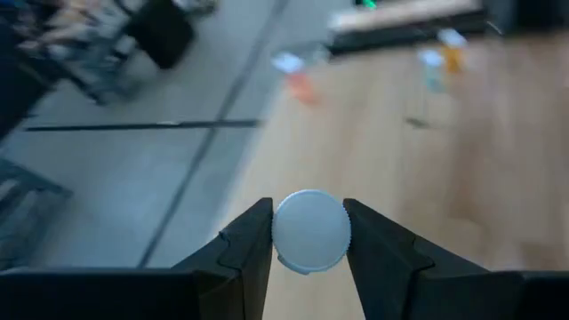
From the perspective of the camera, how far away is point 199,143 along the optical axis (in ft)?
7.132

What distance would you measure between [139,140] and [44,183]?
2.759 ft

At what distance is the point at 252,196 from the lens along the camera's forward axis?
54.0cm

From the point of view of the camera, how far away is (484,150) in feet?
1.347

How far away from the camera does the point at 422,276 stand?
5.7cm

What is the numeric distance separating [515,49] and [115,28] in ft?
11.814

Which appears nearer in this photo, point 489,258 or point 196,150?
point 489,258

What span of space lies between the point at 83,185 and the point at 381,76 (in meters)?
2.809

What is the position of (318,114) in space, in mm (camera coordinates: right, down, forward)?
(67, -99, 594)

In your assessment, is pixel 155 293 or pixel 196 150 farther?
pixel 196 150

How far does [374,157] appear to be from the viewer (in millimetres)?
480

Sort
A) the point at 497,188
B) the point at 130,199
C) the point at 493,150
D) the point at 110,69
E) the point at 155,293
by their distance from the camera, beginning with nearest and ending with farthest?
1. the point at 155,293
2. the point at 497,188
3. the point at 493,150
4. the point at 130,199
5. the point at 110,69

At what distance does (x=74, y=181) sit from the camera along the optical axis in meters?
2.633

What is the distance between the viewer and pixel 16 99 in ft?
10.930

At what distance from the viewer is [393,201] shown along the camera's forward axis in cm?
42.4

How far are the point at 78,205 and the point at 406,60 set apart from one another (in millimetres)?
2717

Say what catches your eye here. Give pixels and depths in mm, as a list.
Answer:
- white round cap [309, 232]: 90 mm

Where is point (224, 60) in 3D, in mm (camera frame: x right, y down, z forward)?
(-609, -1007, 2826)
